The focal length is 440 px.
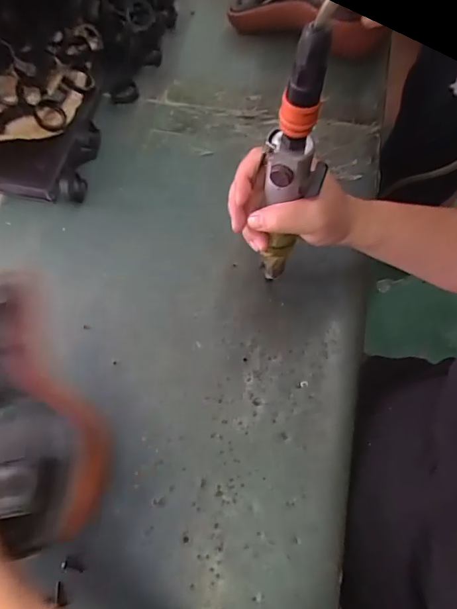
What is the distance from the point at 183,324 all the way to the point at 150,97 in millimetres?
372

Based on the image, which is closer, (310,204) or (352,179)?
(310,204)

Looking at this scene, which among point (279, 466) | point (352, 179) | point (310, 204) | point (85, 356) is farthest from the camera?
point (352, 179)

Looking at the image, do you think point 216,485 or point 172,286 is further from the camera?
point 172,286

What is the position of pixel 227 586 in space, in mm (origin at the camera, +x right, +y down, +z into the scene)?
(-1, 270, 417)

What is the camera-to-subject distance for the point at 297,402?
1.570ft

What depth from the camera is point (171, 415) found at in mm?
481

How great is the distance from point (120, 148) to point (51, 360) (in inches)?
12.19

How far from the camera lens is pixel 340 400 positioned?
47.9 cm

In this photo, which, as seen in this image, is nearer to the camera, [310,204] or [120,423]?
[310,204]

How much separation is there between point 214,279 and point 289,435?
8.13 inches

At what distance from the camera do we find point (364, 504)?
431 millimetres

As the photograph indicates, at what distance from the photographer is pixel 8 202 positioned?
58.6 centimetres

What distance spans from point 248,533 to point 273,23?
67.3 centimetres

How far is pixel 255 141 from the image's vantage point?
60.9 cm

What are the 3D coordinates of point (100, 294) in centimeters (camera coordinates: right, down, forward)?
(-16.0, -1.2, 54.2)

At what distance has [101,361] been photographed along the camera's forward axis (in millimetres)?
502

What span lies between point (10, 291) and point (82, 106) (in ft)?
1.142

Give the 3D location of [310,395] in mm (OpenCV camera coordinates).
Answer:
(90, 101, 481)

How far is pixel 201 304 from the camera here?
0.526 meters

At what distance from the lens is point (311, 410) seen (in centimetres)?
47.5

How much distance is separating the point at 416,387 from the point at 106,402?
0.345 meters

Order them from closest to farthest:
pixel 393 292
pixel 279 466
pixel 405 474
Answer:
pixel 405 474
pixel 279 466
pixel 393 292
